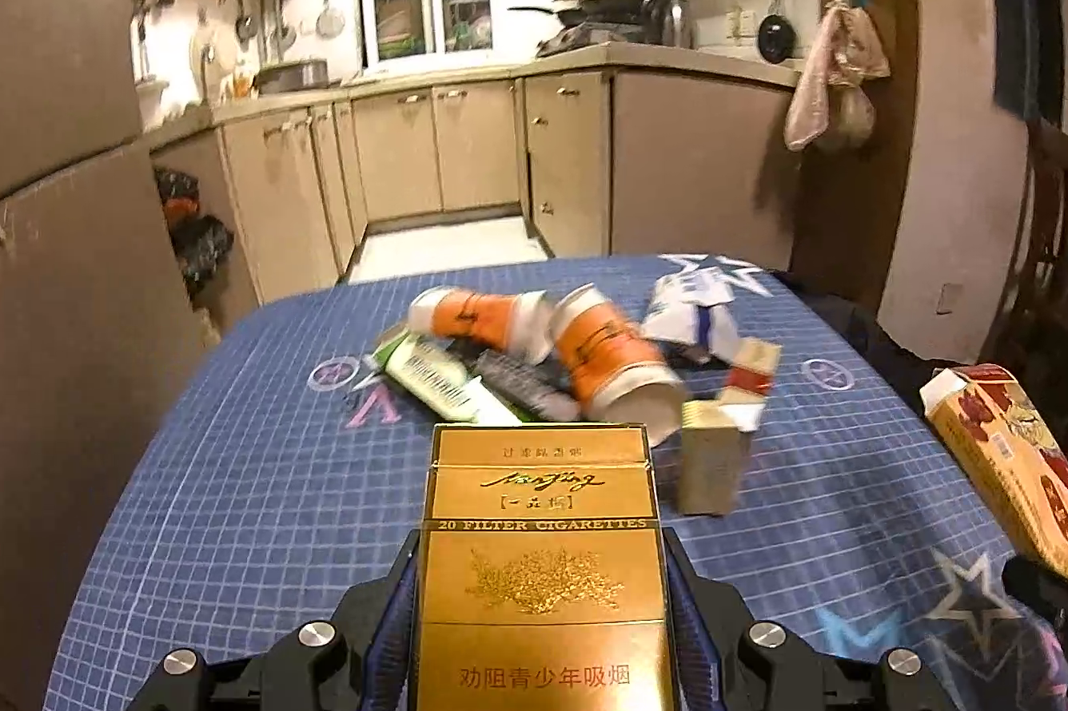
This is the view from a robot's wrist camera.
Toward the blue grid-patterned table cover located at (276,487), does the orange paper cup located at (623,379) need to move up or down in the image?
Down.

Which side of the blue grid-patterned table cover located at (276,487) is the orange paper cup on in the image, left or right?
Right.

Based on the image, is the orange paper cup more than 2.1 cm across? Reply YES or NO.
YES.

